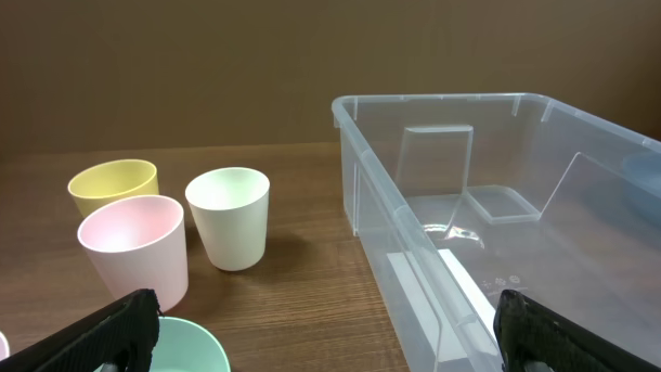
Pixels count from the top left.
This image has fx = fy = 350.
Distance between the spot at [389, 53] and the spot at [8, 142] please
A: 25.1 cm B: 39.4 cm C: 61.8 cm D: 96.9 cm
C
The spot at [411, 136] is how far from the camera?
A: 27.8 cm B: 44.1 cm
B
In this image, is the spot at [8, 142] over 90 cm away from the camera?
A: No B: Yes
A
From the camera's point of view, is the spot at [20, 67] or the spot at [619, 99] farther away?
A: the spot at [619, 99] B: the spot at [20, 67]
A
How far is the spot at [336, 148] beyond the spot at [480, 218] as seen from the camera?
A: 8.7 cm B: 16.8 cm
B
